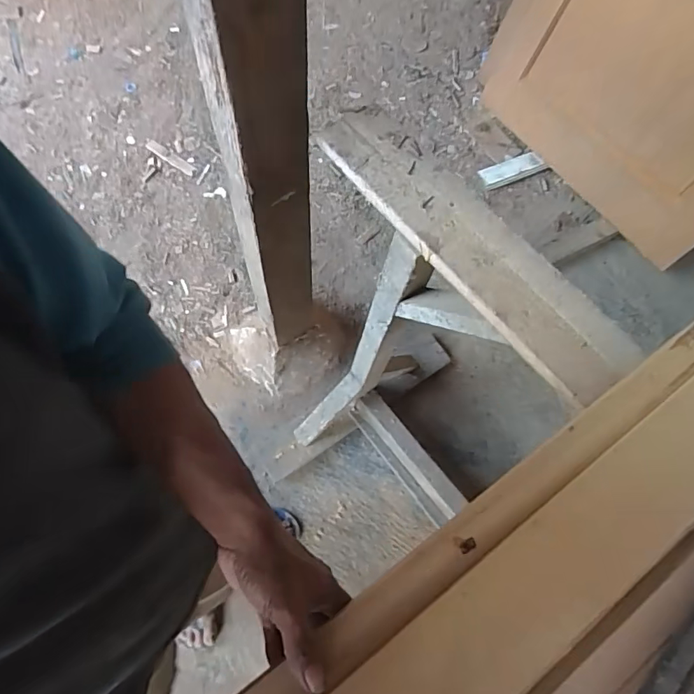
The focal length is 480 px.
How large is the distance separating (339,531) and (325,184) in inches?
42.08

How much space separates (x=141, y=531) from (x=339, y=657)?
0.189m

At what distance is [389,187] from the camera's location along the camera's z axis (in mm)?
620

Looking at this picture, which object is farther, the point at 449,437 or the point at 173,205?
the point at 173,205

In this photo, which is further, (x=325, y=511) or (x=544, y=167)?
(x=544, y=167)

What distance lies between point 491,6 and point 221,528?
7.819 feet

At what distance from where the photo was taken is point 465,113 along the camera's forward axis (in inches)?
71.38

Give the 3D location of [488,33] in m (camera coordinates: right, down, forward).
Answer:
(0.581, -1.287, 1.986)

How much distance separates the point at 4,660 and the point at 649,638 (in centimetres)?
46.5

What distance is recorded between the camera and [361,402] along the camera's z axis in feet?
4.111

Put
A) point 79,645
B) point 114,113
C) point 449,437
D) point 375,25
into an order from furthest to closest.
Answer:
1. point 375,25
2. point 114,113
3. point 449,437
4. point 79,645

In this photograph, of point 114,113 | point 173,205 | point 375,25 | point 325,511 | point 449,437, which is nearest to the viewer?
point 325,511

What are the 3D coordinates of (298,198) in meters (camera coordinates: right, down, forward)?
(-0.081, -0.249, 0.812)

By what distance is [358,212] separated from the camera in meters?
1.567

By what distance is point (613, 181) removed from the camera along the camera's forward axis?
166.8cm

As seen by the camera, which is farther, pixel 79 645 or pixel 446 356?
pixel 446 356

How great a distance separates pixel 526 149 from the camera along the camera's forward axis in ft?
5.826

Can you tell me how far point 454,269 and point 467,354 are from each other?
0.937 meters

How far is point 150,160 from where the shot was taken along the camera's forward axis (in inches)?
62.57

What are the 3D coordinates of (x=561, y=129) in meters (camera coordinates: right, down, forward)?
(0.769, -0.780, 1.736)

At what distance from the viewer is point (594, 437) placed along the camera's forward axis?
0.471 meters

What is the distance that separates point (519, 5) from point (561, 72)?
277 mm

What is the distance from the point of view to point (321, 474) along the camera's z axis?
4.248 feet
